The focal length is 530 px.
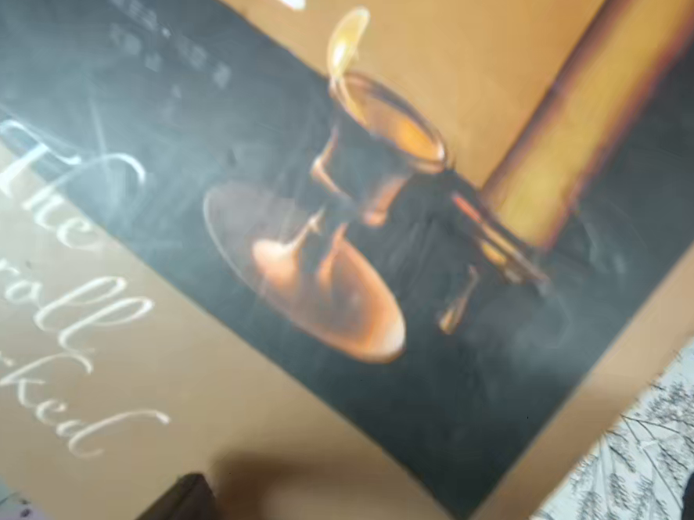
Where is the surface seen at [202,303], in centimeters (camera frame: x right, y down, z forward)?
(-2.4, 0.7, 10.1)

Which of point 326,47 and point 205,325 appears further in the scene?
point 205,325

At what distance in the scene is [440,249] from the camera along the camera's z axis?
0.263ft

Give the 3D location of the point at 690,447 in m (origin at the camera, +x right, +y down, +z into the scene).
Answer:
(0.164, 0.084, 0.234)

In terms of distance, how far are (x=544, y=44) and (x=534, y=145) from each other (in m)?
0.013

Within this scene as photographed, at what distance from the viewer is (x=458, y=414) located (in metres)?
0.090

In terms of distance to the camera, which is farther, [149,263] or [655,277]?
[149,263]

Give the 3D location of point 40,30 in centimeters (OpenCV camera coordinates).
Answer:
(-4.9, -3.6, 9.5)

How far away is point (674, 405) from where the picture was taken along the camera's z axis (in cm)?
24.7

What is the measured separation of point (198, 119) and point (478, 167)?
0.046 m

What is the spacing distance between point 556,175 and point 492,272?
17mm

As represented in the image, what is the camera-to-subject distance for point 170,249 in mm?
99

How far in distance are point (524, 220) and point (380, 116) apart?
0.084 feet

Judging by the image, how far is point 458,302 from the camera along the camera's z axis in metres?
0.082

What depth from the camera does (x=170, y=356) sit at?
0.355ft

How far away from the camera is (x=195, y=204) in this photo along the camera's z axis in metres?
0.094

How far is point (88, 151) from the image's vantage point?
0.099 meters

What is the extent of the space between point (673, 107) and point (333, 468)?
82 mm

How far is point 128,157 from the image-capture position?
9.6 cm

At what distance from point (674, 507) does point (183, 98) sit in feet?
0.871

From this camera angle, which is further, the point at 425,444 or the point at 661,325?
the point at 425,444
